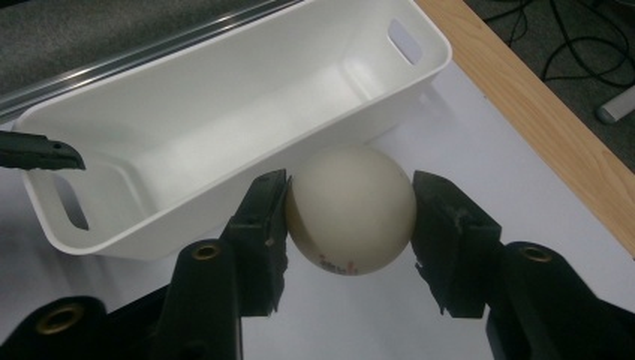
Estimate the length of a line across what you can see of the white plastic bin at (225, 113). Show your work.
True size ≈ 27.8 cm
Opposite edges: (33, 206), (448, 44)
Size in pixels = √((448 - 33)² + (206 - 44)²) = 445 px
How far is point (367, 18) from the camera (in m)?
0.282
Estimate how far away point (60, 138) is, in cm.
21.4
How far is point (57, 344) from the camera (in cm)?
5.0
